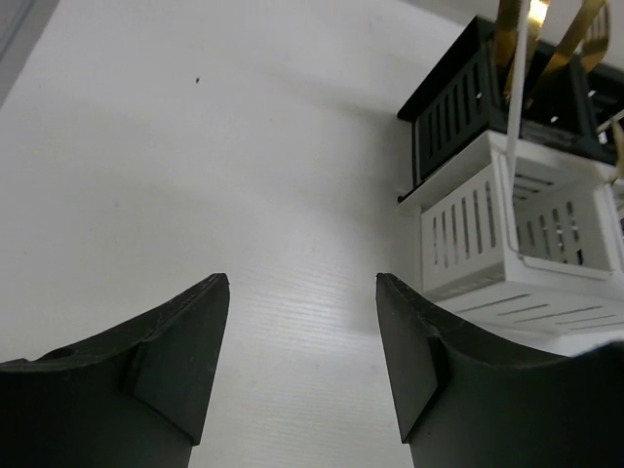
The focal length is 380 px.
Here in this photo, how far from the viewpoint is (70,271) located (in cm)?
27.1

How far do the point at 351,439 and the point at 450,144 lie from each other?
0.25 m

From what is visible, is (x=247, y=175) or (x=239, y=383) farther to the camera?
(x=247, y=175)

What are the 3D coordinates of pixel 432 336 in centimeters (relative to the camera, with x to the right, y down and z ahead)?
(2.5, 2.1, 8.2)

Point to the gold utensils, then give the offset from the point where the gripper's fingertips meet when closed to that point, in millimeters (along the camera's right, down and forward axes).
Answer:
(570, 49), offset (209, -167, 150)

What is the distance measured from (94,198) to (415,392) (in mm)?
288

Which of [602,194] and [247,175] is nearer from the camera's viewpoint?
[602,194]

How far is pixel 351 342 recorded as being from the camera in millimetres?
315

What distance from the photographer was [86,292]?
270mm

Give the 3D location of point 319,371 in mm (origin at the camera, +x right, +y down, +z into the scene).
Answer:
(3, 104, 300)

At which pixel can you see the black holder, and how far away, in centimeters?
(448, 107), 33.0 centimeters

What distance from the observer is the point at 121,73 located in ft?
1.09

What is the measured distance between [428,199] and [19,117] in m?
0.34

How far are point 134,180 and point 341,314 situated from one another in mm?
201

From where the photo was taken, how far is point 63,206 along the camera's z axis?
0.28m

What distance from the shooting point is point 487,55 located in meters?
0.28

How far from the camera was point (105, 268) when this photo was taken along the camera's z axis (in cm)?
27.9

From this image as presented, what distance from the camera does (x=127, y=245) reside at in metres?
0.29

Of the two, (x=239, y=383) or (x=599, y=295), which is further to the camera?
(x=239, y=383)
